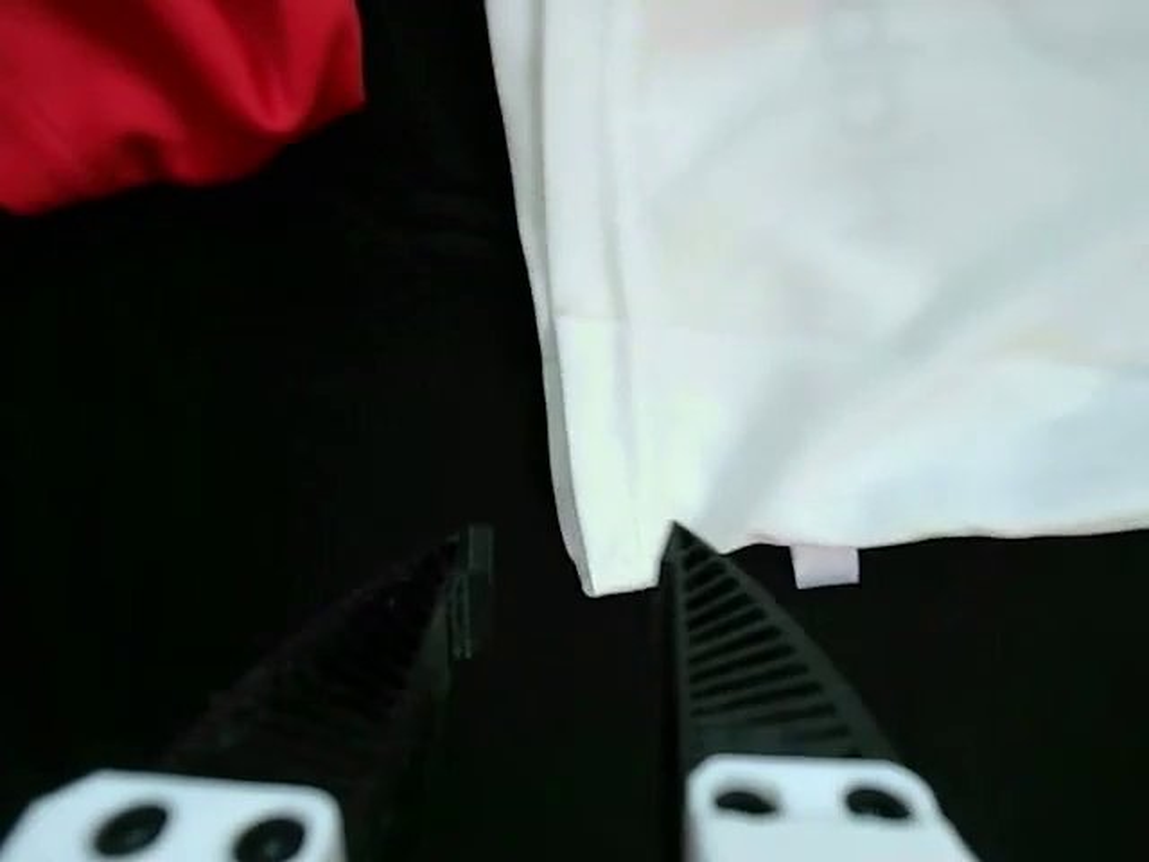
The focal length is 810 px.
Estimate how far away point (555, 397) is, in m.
0.189
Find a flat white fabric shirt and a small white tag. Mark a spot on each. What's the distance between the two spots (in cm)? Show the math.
Flat white fabric shirt: pixel (844, 270), depth ~ 18.9 cm
Small white tag: pixel (826, 568), depth ~ 19.4 cm
Difference in the image plane ~ 7.0 cm
Depth difference = 19.4 - 18.9 = 0.5 cm
Total distance = sqrt(difference in the image plane**2 + depth difference**2) = sqrt(7.0**2 + 0.5**2) = 7.0 cm
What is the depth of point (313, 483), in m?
0.192
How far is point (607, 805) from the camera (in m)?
0.196
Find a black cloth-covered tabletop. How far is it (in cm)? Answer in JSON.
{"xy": [271, 397], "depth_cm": 19.1}
